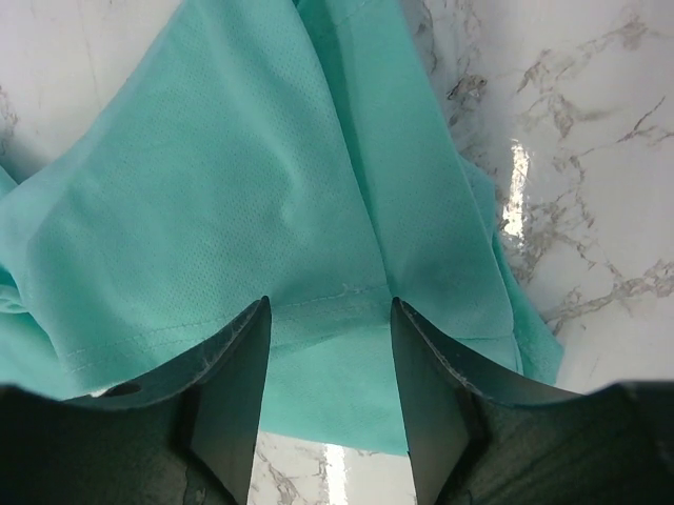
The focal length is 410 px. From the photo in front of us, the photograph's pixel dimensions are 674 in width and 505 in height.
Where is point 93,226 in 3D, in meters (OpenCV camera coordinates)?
(-0.096, -0.011, 0.162)

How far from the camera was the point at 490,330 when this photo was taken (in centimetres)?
14.8

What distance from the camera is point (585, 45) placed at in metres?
0.130

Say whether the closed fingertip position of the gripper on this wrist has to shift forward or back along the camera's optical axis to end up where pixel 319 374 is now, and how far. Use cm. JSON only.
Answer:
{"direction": "forward", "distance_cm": 3.1}

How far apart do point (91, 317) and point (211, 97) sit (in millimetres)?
99

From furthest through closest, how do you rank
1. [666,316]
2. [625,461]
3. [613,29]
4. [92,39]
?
[92,39] → [666,316] → [613,29] → [625,461]

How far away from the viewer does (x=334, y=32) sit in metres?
0.144

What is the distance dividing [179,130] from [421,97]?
8.9cm

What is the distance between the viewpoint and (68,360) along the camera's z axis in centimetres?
16.4

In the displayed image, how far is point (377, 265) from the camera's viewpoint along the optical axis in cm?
15.2

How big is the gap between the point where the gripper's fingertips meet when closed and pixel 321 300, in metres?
0.008

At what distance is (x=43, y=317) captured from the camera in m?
0.164

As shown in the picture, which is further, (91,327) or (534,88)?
(91,327)

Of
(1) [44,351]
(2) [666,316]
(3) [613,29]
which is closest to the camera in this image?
(3) [613,29]

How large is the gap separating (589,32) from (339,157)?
88 millimetres

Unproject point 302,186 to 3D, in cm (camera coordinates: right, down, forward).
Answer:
(-1.1, -2.4, 14.5)

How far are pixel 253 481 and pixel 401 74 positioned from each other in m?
0.228

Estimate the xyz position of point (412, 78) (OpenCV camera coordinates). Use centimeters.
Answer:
(2.6, -5.9, 13.8)

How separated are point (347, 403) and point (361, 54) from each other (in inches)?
5.62

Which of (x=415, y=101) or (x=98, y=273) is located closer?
(x=415, y=101)

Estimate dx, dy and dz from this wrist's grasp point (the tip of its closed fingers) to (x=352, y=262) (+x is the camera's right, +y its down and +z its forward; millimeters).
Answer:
(8, -17, 3)

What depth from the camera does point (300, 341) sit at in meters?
0.162

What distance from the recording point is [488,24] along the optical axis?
0.444 feet

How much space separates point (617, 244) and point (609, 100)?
0.163 feet

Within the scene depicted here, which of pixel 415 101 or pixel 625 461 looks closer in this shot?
pixel 625 461

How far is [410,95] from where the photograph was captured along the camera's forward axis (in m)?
0.139

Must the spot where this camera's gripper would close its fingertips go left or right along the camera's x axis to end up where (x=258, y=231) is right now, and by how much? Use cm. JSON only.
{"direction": "left", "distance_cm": 2.6}
